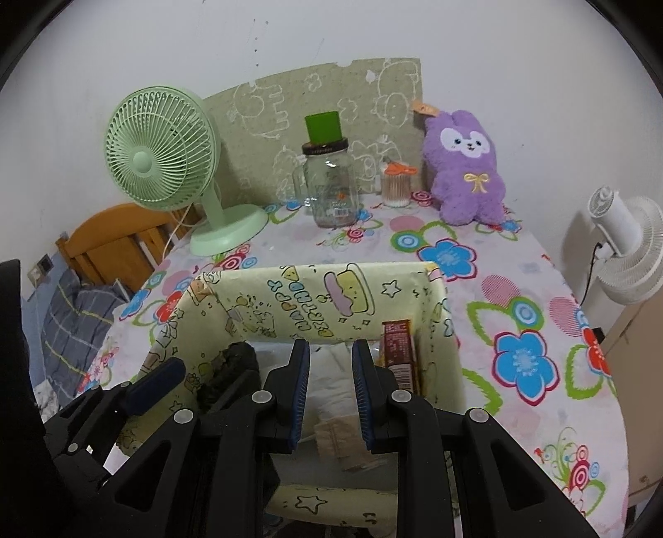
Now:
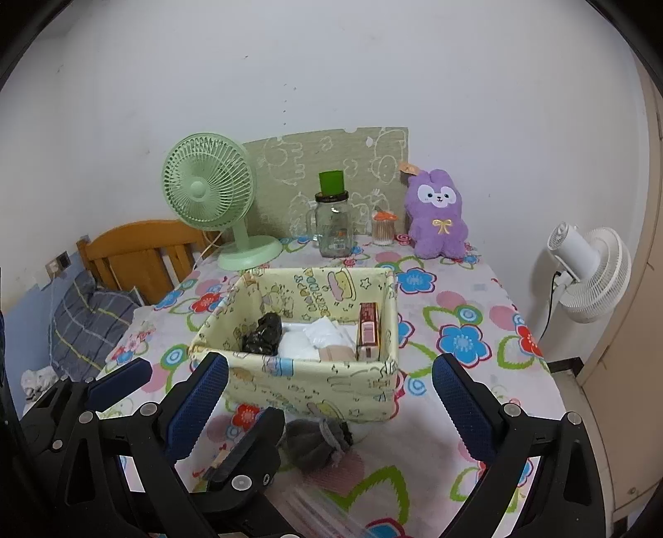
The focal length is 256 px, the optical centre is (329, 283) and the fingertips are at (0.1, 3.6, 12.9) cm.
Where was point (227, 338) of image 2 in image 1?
[175, 397]
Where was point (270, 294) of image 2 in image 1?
[237, 307]
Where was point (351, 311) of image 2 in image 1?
[367, 329]
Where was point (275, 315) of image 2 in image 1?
[245, 345]
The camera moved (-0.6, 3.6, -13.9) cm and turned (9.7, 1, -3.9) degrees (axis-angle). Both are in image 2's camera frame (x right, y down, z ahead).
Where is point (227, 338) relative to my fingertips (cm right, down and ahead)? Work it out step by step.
Match in image 1: (175, 397)
Lens distortion: too large to triangulate
Depth by eye ≈ 27.1 cm
Right of the camera ≈ -11.7 cm
Down from the camera ≈ 6.3 cm
Offset = (right, down, depth) - fingertips = (-11.7, 6.3, 27.1) - (0.1, 3.6, 12.9) = (-11.8, 2.7, 14.2) cm
Would closing now pinch that exact spot? no
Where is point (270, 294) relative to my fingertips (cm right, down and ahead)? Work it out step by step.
Match in image 1: (237, 307)
Lens distortion: small
Without the rotation = (237, 307) rotated by (-9.7, -1, 3.9) degrees = (226, 345)
Disparity in y = 345 - 294 = 51 px
Pixels from centre = 345 - 283 = 62 px
Depth = (focal length · move down - pixels from centre · move ahead) / disparity = (256 · 3.6 - 62 · (-13.9)) / 51 = (921.6 - (-861.8)) / 51 = 1783.4 / 51 = 35.0 cm
Right of the camera = (x - centre x) · depth / focal length = (270 - 329) · 35.0 / 256 = -8.1 cm
Down from the camera = (y - centre y) · depth / focal length = (294 - 283) · 35.0 / 256 = 1.5 cm
Offset = (right, down, depth) - fingertips = (-8.1, 1.5, 35.0) - (0.1, 3.6, 12.9) = (-8.2, -2.1, 22.1) cm
Would closing now pinch that exact spot? no
